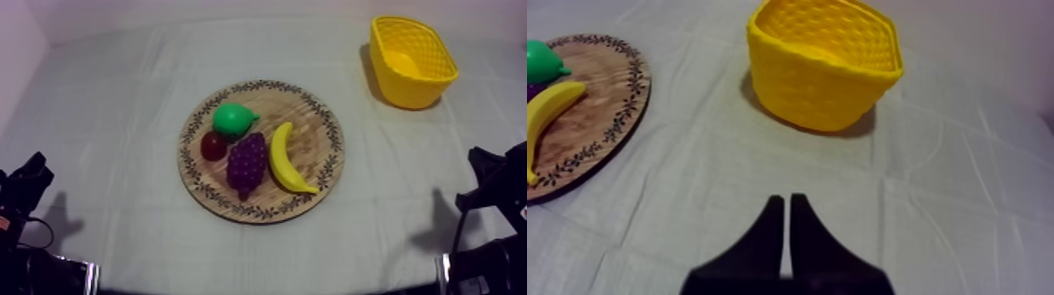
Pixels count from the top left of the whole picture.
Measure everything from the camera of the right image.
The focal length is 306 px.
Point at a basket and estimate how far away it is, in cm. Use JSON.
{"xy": [823, 72], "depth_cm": 29.0}
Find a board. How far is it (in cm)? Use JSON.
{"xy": [609, 106], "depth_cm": 31.2}
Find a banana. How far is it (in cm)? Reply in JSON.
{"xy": [545, 119], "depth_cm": 26.2}
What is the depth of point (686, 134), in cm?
32.4
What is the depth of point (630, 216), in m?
0.246
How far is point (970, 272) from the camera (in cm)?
29.5
